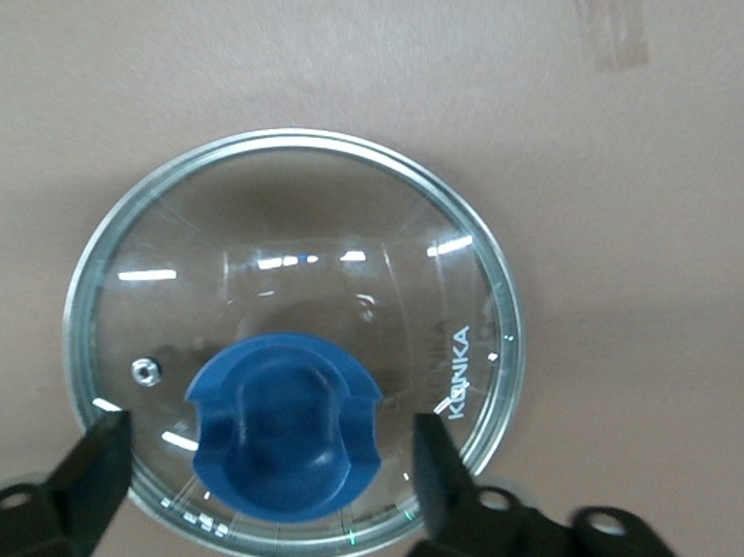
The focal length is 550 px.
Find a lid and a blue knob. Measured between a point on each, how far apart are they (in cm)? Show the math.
Lid: pixel (322, 236), depth ≈ 20.1 cm
Blue knob: pixel (286, 451), depth ≈ 16.9 cm
Difference in the image plane ≈ 6.6 cm
Depth difference = 20.1 - 16.9 = 3.2 cm
Distance = sqrt(difference in the image plane^2 + depth difference^2) = sqrt(6.6^2 + 3.2^2) = 7.3 cm
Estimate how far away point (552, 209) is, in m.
0.203
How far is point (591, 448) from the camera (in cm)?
22.0
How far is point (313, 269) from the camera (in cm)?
20.3
